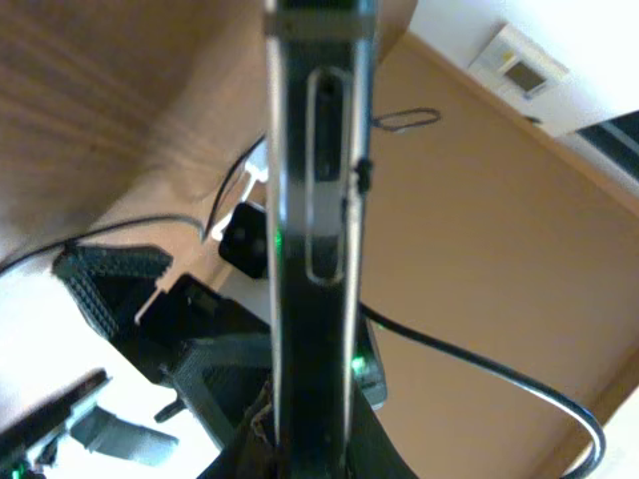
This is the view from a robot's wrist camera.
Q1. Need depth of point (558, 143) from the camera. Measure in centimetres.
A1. I'd say 85.9 cm.

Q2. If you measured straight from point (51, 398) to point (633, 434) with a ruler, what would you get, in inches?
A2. roughly 107.6 in

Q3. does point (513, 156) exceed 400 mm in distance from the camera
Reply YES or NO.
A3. YES

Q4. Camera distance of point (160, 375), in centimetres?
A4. It's roughly 25.6 cm from the lens.

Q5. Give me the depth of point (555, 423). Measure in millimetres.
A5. Close to 873 mm.

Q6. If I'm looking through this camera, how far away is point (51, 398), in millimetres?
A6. I'd estimate 458 mm.

